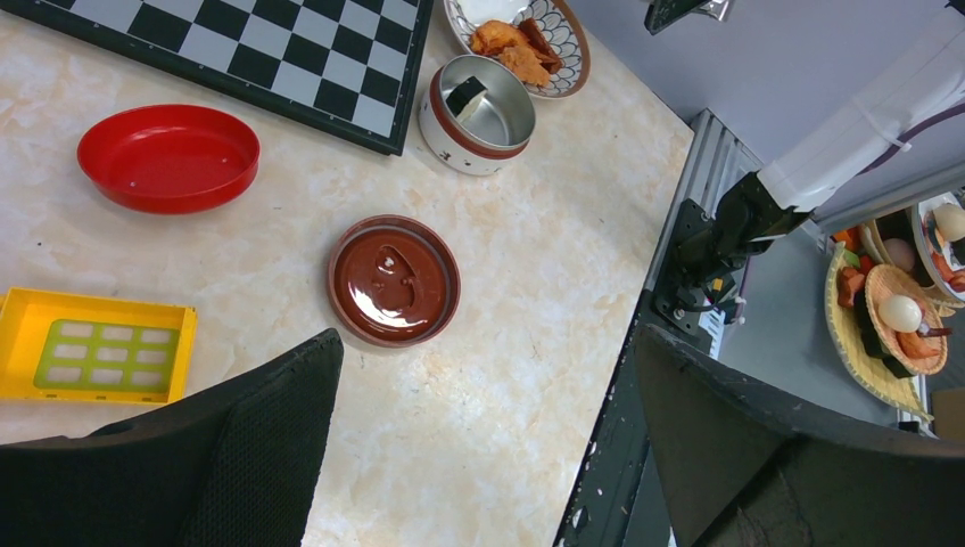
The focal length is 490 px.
(1) If you packed items into a bag while scanning the picture left to right, would the brown-red round lid go in after the yellow grid block at pixel (x=97, y=359)?
a: yes b: no
Solution: a
(2) If the yellow grid block at pixel (x=97, y=359) slid into the brown-red round lid, which way would the brown-red round lid get knocked from the camera's view, right or left?
a: left b: right
Solution: b
